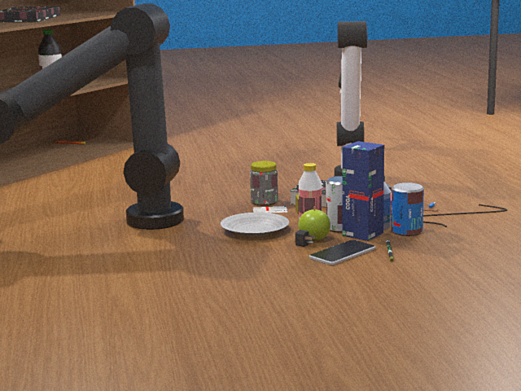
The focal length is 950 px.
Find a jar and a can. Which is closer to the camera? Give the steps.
Jar: at (264, 183), depth ≈ 245.8 cm
Can: at (407, 208), depth ≈ 219.2 cm
Depths: 219.2 < 245.8
Closer to the camera: can
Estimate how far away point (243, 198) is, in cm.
255.2
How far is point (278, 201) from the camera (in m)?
2.515
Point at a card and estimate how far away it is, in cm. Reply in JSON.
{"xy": [270, 209], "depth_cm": 244.1}
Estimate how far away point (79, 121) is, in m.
3.342
